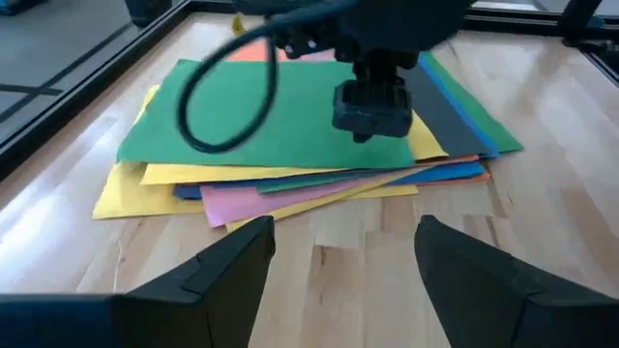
**Question:** Please report the left/right offset of the yellow sheet @ (293,209) from the gripper. Answer in a sentence.
**Answer:** The horizontal offset in the image from the tool tip to the yellow sheet @ (293,209) is 0.027 m to the left.

**Question:** What distance separates the yellow sheet @ (293,209) from the camera? Answer in a sentence.
**Answer:** From the viewpoint of this photo, the yellow sheet @ (293,209) is 0.289 m away.

